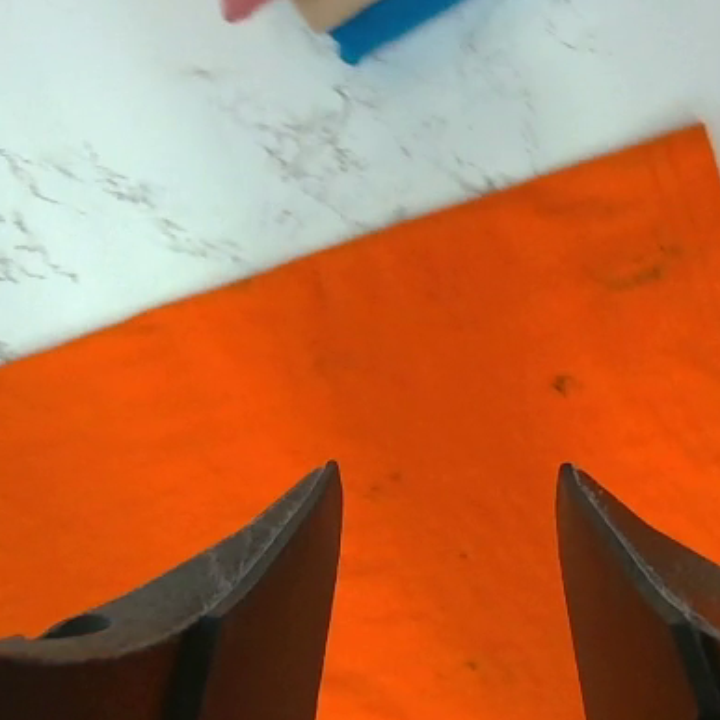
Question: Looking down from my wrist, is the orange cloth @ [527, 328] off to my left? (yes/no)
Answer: No

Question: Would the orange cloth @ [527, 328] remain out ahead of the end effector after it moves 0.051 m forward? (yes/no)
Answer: Yes

